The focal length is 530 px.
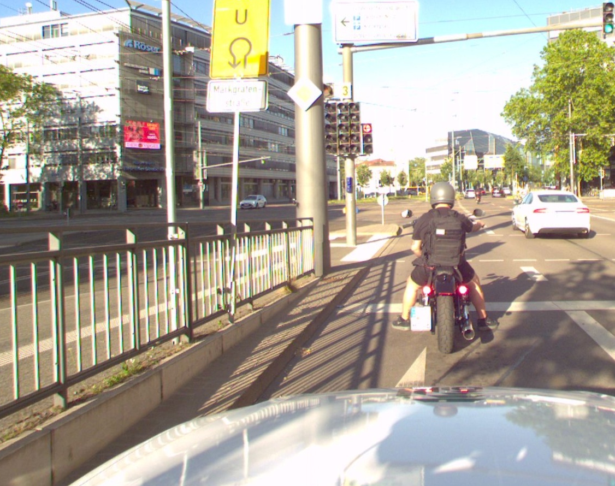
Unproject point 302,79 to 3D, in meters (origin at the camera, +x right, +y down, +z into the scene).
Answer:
(-0.03, -2.67, 8.84)

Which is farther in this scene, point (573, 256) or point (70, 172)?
point (70, 172)

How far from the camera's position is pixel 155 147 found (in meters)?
72.6

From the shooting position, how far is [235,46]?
561 centimetres

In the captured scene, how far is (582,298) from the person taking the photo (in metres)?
6.62

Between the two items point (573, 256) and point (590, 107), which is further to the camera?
point (590, 107)

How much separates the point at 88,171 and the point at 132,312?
74428 mm

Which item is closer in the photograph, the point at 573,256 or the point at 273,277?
the point at 273,277

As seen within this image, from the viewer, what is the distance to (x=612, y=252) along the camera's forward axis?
10.8 meters

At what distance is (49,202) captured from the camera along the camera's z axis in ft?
232

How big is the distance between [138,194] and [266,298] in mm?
76134

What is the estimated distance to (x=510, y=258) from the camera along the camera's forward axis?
35.0 ft

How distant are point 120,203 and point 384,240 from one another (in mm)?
61489

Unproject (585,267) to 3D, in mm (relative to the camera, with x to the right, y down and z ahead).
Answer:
(5144, 510, 9059)

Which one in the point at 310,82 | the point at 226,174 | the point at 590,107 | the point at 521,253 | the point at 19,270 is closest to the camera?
the point at 19,270

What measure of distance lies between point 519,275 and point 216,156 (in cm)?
7553

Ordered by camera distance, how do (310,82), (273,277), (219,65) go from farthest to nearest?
(310,82), (273,277), (219,65)

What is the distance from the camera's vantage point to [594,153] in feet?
180

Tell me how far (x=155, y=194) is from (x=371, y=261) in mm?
73819

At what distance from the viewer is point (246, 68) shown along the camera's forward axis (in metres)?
5.68

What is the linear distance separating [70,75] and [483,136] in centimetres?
5572

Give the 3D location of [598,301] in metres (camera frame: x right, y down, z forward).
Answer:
(3.77, 0.79, 6.34)

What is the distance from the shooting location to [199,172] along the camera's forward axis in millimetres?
76195
